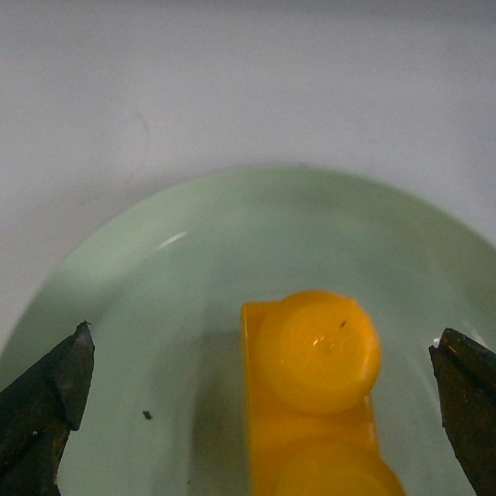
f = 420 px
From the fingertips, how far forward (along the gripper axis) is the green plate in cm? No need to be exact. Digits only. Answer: 4
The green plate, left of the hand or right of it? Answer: left
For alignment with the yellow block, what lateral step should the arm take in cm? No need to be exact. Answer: right 1
